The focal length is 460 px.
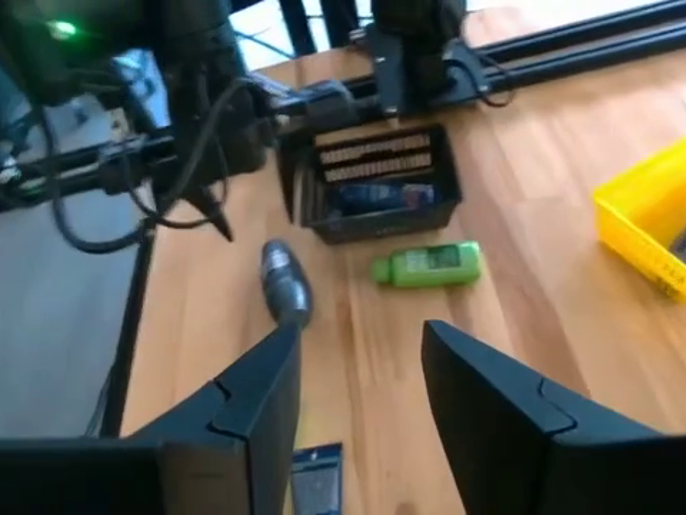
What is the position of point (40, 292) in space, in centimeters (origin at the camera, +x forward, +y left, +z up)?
(168.0, 113.7, -13.1)

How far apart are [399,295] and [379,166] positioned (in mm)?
158

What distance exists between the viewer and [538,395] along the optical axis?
0.227 ft

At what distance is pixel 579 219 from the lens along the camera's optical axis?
0.444 metres

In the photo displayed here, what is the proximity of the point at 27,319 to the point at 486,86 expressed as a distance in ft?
5.722

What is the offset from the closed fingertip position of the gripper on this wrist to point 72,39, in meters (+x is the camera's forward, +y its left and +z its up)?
(0.116, 0.144, 0.129)

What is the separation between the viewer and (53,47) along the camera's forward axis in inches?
8.75

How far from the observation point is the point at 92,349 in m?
1.474

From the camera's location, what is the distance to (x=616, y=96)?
0.523m

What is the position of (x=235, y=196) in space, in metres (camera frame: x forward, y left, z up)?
(0.562, 0.133, 0.075)

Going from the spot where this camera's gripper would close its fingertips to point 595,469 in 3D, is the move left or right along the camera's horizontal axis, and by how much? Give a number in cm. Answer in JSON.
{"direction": "right", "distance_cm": 2.1}

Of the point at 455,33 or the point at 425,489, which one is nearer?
the point at 425,489

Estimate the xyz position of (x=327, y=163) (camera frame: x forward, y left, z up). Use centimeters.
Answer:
(51.6, 1.7, 10.5)

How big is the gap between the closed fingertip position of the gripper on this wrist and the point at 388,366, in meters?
0.304

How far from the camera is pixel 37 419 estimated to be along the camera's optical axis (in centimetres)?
137.0

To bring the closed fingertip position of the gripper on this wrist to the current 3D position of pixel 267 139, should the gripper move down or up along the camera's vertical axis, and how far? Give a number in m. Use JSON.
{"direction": "up", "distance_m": 0.088}

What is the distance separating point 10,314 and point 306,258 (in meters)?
1.681

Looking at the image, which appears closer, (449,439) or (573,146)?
(449,439)

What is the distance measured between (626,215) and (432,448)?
0.269 metres

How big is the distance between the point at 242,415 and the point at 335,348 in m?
0.365

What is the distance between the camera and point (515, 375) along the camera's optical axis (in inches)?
3.00

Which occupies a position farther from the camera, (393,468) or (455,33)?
(455,33)

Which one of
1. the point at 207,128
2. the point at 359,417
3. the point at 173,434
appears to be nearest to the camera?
the point at 173,434

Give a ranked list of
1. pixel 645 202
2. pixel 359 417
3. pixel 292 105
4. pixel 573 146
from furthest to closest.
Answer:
1. pixel 573 146
2. pixel 645 202
3. pixel 359 417
4. pixel 292 105

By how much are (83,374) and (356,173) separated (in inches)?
51.92

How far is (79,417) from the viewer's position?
4.409 ft

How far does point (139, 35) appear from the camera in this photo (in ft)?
0.838
